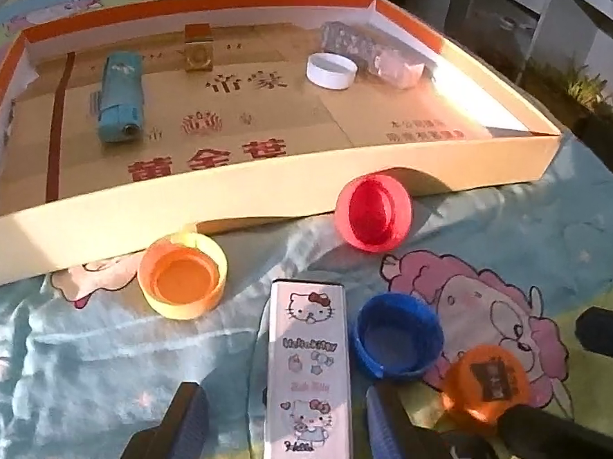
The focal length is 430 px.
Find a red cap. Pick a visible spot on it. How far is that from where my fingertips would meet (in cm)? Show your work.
Where the fingertips would meet: pixel (287, 394), depth: about 13.1 cm
Red cap: pixel (374, 212), depth: about 16.6 cm
Ahead = object depth - fingertip depth = 16.6 - 13.1 = 3.5 cm
Right of the fingertips: about 3.4 cm
Down from the fingertips: about -6.3 cm
Distance = sqrt(ahead^2 + right^2 + down^2) = sqrt(3.5^2 + 3.4^2 + (-6.3)^2) = 8.0 cm
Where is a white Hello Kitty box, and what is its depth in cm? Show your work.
Location: (308, 402)
Edges: (266, 401), (351, 401)
Span in pixels = 351 - 266 = 85 px
True span: about 2.4 cm
Distance = focal length * true span / span in pixels = 430 * 2.4 / 85 = 12.1 cm
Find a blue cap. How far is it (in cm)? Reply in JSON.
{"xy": [398, 336], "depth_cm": 14.1}
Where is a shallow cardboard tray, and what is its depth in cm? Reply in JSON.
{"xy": [225, 209], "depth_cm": 15.2}
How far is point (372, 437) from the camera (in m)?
0.111
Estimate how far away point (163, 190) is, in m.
0.134
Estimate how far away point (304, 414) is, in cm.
11.6
